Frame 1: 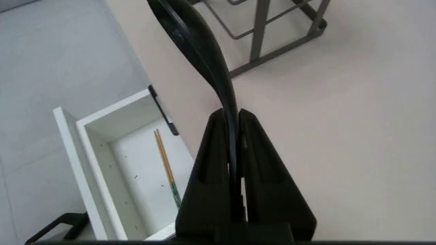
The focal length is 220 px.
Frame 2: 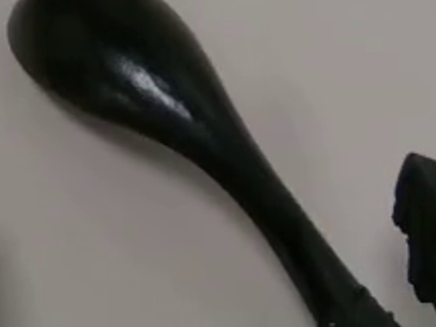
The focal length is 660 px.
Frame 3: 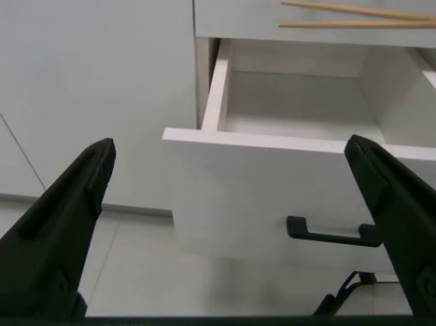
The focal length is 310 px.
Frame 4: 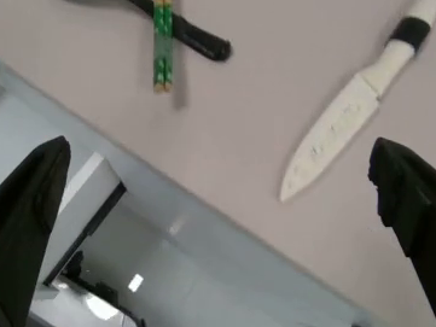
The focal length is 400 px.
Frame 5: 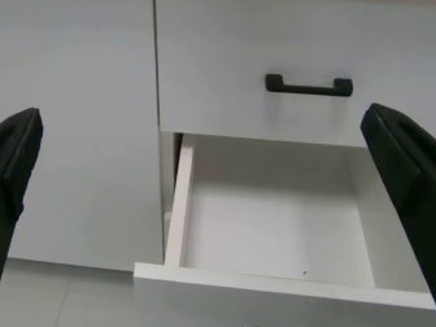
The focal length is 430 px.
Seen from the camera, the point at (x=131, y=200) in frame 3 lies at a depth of 73 cm.
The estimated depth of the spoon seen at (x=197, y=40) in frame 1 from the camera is 10 cm.
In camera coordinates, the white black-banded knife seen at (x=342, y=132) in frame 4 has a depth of 28 cm.
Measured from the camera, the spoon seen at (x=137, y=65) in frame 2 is 15 cm away.
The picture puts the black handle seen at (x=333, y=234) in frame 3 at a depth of 37 cm.
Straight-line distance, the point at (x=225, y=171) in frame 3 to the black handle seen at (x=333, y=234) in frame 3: 16 cm.
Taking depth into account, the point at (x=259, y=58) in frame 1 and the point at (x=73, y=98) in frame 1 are 117 cm apart.
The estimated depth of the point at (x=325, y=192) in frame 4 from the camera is 28 cm.
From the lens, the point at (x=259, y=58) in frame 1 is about 23 cm away.
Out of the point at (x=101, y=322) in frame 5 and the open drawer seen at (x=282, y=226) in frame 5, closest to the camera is the open drawer seen at (x=282, y=226) in frame 5.
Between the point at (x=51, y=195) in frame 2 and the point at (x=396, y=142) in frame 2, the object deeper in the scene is the point at (x=396, y=142) in frame 2.
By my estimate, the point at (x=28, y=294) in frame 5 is 96 cm from the camera.
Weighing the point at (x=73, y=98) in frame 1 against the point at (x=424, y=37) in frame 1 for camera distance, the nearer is the point at (x=424, y=37) in frame 1.
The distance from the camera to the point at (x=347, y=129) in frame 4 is 28 cm.
